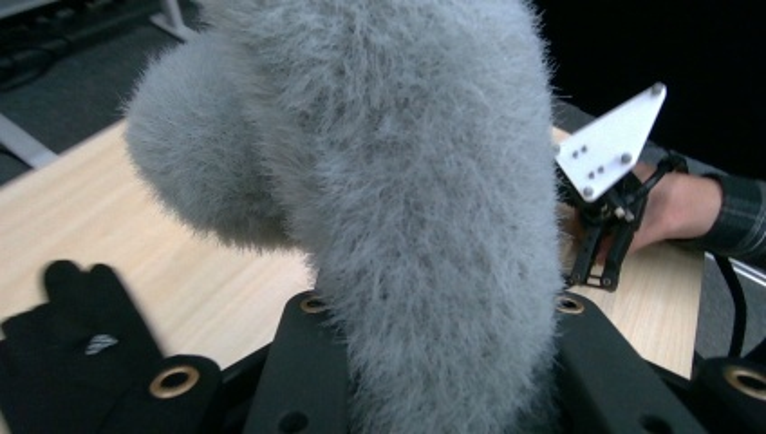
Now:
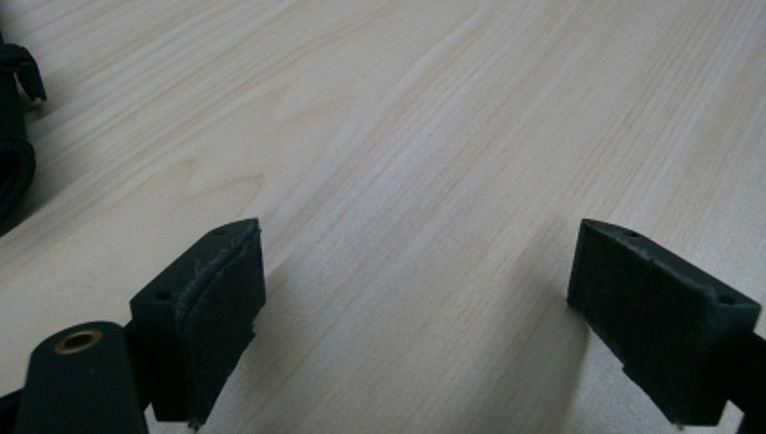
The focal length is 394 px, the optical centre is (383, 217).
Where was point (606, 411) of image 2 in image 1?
out of view
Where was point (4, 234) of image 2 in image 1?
out of view
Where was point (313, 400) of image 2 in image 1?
out of view
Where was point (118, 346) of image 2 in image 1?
on the gripper
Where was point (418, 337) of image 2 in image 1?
out of view
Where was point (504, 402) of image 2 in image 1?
out of view
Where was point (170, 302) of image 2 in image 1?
on the gripper
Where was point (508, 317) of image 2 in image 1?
out of view
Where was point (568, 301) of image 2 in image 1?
out of view
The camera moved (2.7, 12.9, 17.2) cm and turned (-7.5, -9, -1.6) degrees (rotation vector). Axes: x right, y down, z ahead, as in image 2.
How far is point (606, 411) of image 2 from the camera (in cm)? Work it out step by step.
Match in image 1: out of view, so can't triangulate
Estimated depth ≈ 9.1 cm
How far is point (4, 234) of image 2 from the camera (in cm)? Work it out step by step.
Match in image 1: out of view, so can't triangulate
Estimated depth ≈ 11.2 cm
